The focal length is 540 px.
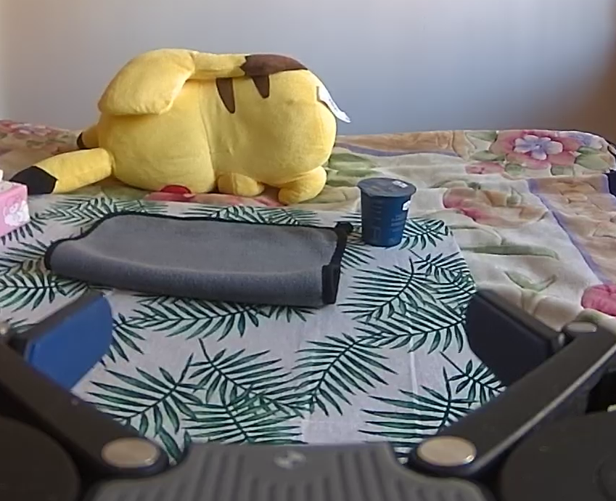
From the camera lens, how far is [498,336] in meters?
0.113

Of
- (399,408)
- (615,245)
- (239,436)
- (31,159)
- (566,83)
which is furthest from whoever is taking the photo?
(566,83)

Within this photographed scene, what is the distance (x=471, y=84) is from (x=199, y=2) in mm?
958

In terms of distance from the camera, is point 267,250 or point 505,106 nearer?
point 267,250

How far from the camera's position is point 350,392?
38.1 cm

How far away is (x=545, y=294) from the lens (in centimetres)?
55.4

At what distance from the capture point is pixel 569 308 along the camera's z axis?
504 millimetres

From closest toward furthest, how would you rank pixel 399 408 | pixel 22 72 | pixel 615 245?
pixel 399 408
pixel 615 245
pixel 22 72

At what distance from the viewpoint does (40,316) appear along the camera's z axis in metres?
0.436

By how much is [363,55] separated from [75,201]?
4.051 feet

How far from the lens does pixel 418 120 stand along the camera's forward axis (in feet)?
5.720

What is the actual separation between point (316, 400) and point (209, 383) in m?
0.079

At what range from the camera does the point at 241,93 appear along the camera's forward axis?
781 mm

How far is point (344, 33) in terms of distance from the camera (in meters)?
1.644

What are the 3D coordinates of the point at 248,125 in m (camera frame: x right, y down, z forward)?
(-0.088, -0.184, 0.775)

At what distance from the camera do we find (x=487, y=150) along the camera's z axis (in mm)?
993

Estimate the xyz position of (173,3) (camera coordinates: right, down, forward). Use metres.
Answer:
(-0.460, -0.825, 1.642)

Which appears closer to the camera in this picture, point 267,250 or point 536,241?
point 267,250

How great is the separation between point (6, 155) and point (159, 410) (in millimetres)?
757

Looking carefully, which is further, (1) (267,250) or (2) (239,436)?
(1) (267,250)

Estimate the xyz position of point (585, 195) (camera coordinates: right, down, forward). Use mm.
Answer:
(473, -79, 827)

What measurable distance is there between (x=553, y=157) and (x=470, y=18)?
0.862 meters

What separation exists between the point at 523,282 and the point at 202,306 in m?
0.354
